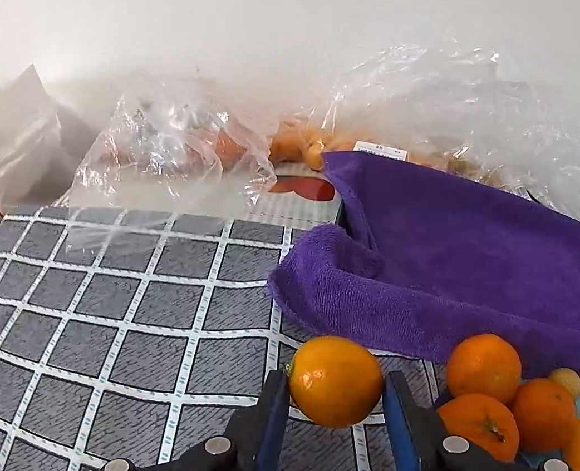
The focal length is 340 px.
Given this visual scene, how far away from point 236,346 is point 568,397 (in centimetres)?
17.0

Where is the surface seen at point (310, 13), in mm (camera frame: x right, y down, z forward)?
(15, -286, 369)

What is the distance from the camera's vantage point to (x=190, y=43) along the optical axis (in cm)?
40.1

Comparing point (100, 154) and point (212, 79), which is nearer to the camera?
point (100, 154)

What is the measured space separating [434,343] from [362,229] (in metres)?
0.092

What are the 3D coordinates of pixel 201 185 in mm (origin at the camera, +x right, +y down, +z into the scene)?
(-70, -41, 263)

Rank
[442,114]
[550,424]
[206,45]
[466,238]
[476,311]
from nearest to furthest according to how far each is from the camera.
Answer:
[550,424] → [476,311] → [466,238] → [442,114] → [206,45]

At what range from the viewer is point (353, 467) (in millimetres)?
113

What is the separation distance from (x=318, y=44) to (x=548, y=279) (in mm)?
372

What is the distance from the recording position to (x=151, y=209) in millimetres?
247

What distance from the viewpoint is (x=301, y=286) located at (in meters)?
0.176

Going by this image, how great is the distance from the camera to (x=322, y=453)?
0.119 metres

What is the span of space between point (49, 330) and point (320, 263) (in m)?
0.160

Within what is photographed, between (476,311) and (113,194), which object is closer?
(476,311)

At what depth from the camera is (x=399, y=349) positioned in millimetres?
163

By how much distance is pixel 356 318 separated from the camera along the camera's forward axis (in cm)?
16.3

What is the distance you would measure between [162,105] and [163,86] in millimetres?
40

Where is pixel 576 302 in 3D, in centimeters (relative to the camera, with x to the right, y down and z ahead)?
(23.7, 4.6, 20.8)

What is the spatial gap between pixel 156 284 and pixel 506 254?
276mm

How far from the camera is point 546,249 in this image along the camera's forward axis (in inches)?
11.00

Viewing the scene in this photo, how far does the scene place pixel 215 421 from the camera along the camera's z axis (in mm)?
126

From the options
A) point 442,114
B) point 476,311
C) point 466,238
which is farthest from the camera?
point 442,114

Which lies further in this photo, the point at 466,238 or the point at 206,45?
the point at 206,45
